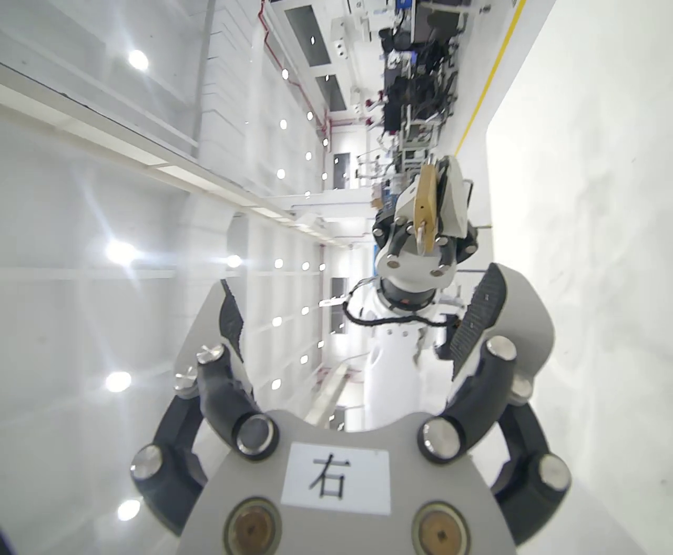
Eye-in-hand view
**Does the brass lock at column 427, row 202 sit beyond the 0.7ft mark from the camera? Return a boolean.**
False

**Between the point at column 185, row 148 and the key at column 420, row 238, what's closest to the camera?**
The key at column 420, row 238

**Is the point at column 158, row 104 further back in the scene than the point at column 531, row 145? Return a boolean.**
True

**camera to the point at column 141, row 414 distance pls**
9.0ft

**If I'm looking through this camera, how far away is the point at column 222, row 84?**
11.1ft

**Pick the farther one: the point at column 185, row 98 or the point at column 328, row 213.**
The point at column 328, row 213

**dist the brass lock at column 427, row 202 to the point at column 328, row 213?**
17.1ft

